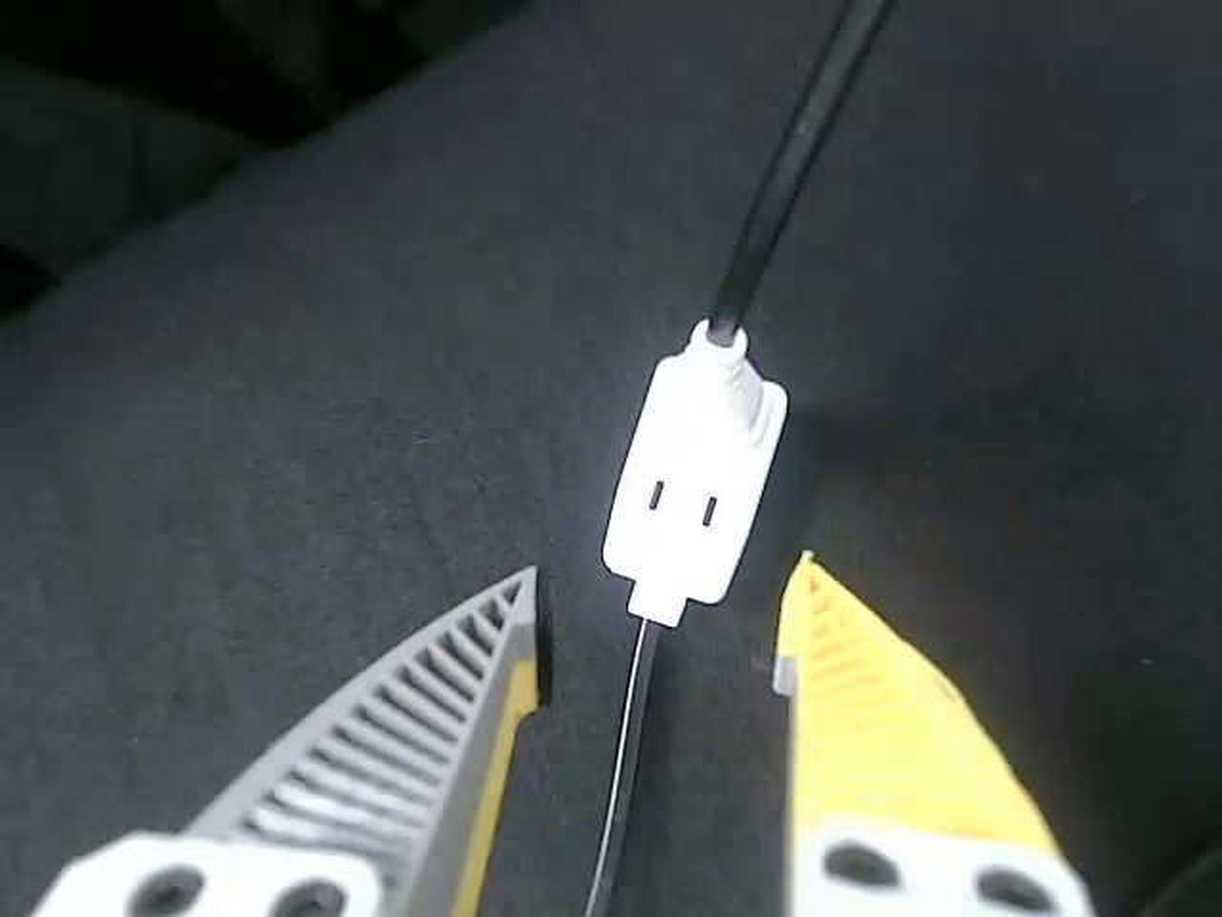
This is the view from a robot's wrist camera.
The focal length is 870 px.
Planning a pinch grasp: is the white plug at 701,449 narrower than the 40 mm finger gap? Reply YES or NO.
YES
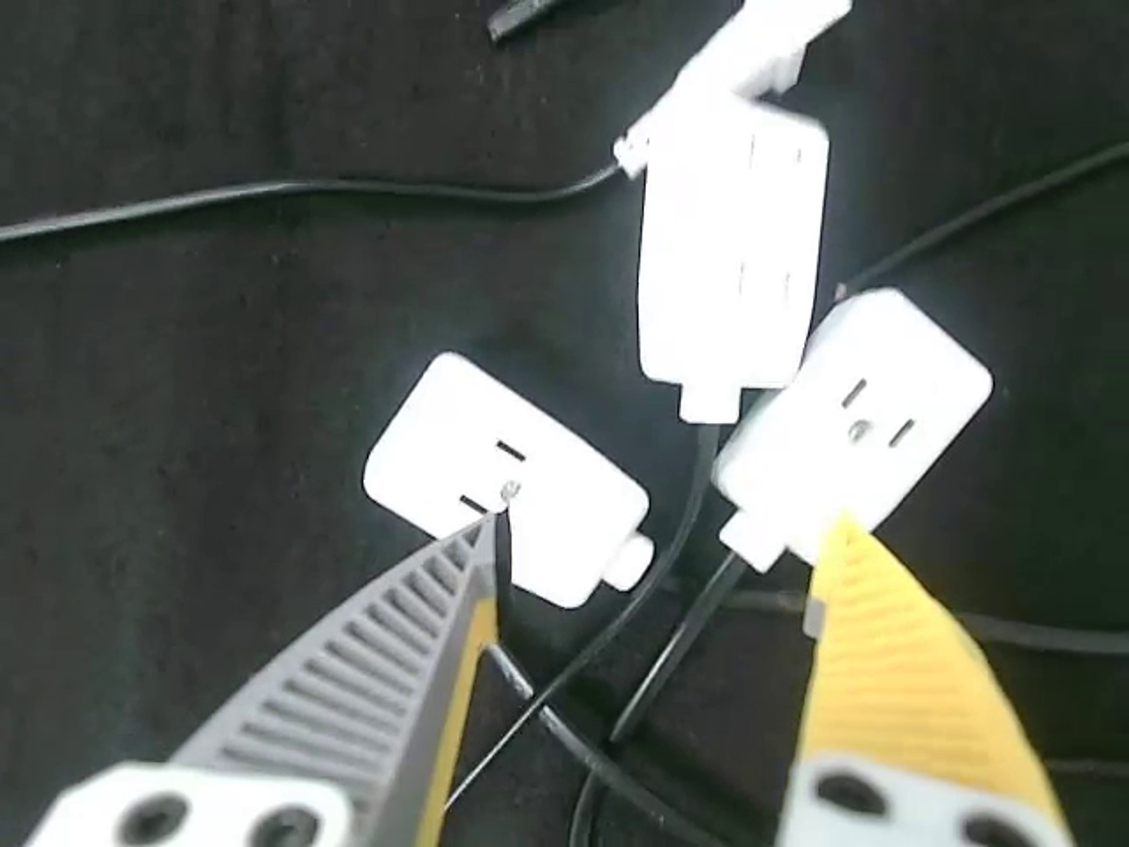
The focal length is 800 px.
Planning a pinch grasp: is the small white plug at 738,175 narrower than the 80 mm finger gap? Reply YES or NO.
YES
